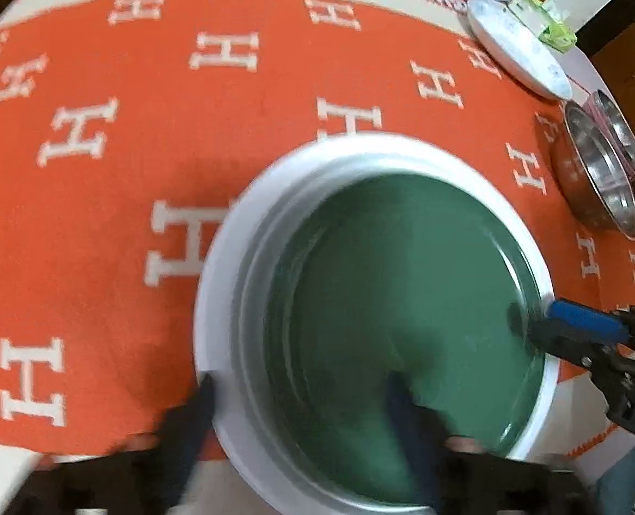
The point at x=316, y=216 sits 0.16 m from the camera.
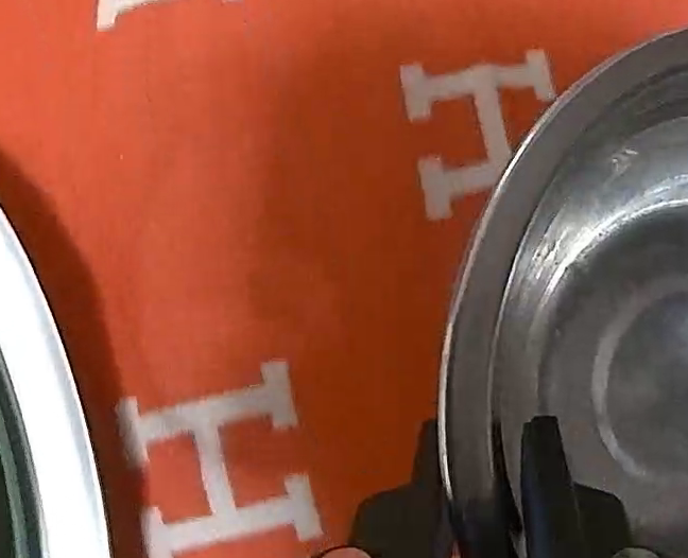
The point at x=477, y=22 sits 0.18 m from the camera.
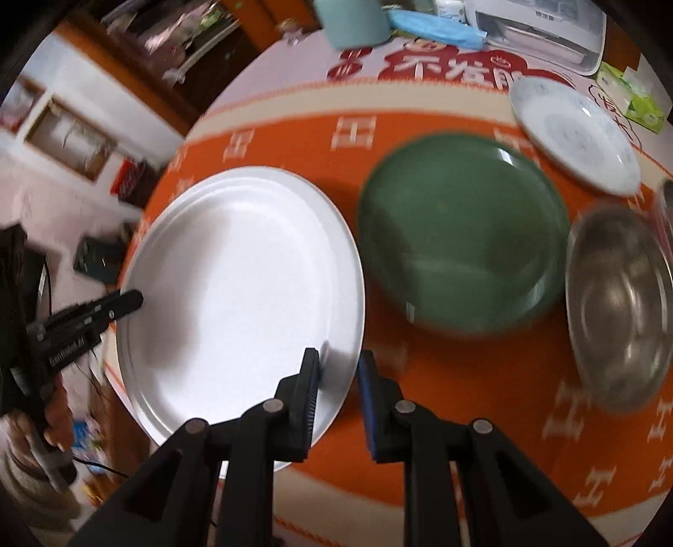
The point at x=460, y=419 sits 0.15 m from the camera.
